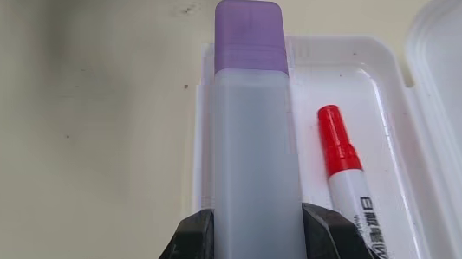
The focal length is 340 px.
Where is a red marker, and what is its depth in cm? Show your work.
Pixel: (351, 197)
Edge pixels: (330, 193), (366, 182)
Span in pixels = √((366 - 330)² + (193 - 182)²) = 38 px
True span ≈ 1.5 cm
Distance = focal length × true span / span in pixels = 340 × 1.5 / 38 = 13.4 cm
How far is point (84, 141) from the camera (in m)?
0.15
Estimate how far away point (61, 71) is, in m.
0.17
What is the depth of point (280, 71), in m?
0.11
